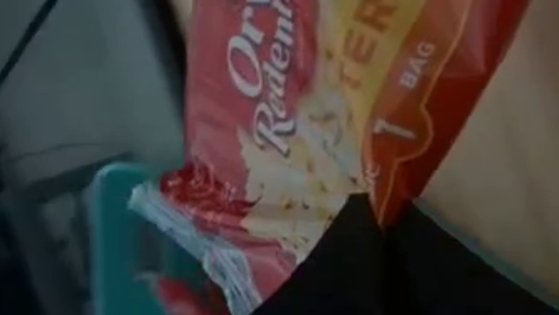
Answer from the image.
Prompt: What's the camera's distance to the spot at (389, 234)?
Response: Looks like 8.6 centimetres.

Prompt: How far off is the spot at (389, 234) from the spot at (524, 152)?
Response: Somewhere around 16.5 centimetres.

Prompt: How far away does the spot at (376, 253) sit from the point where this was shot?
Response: 7.8 centimetres, roughly.

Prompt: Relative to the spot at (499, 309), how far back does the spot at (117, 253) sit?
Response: Just about 24.6 centimetres.

